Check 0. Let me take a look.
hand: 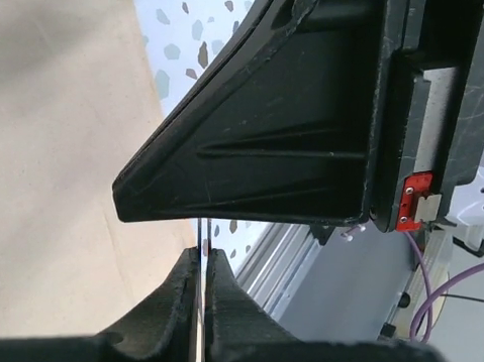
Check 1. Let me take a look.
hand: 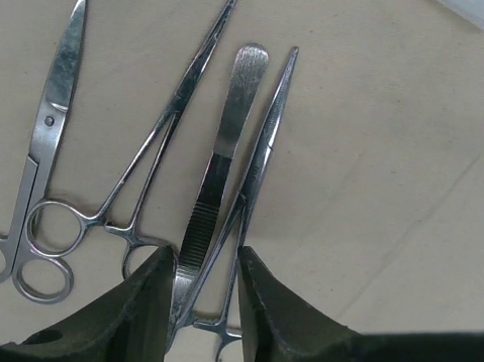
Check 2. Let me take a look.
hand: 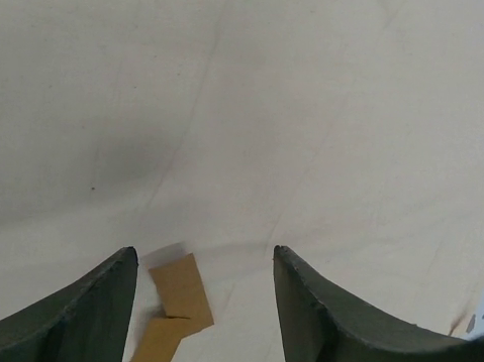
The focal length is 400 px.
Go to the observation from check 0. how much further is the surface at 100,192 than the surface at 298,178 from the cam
13 cm

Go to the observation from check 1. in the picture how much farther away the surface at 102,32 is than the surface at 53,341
7 cm

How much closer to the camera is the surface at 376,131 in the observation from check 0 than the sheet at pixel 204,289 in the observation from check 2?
12 cm

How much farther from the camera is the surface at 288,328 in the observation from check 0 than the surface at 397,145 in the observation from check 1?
37 cm

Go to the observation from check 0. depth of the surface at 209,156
12 cm

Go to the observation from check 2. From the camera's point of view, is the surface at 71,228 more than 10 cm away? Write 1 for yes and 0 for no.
1

